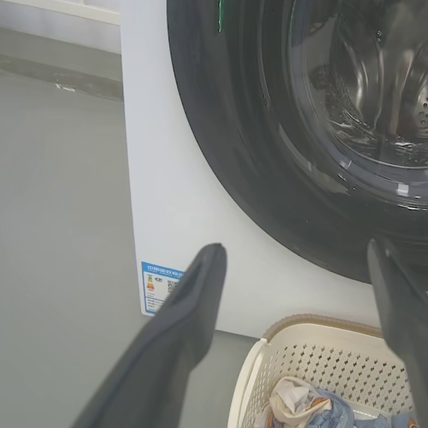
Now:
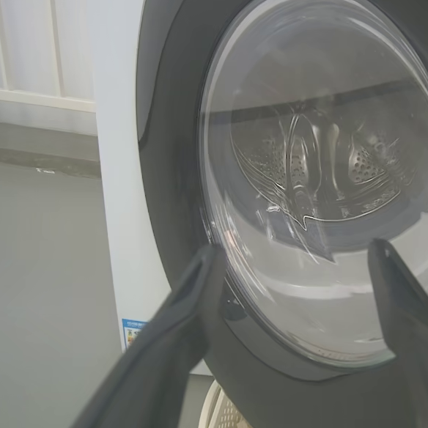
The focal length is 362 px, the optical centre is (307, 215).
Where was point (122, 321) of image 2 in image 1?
[142, 265]
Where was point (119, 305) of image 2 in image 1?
[139, 245]
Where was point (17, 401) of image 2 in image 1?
[20, 340]
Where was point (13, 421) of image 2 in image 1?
[14, 363]
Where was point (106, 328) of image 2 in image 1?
[123, 267]
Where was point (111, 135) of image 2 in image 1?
[138, 17]
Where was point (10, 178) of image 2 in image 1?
[27, 92]
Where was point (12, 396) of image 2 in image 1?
[15, 333]
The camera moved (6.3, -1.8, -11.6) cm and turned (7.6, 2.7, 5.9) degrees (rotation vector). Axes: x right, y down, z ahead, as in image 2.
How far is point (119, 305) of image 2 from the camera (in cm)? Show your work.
Match in image 1: (139, 245)
Lens distortion: small
Corrected for the turn = (139, 245) rotated by (-7.6, -2.7, -5.9) degrees = (120, 314)
Parallax in y = 314 − 305 = 9 px, too small to triangulate
Depth by eye ≈ 57.0 cm
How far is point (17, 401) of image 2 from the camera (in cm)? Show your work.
Match in image 1: (20, 340)
Lens distortion: too large to triangulate
Depth by eye ≈ 57.1 cm
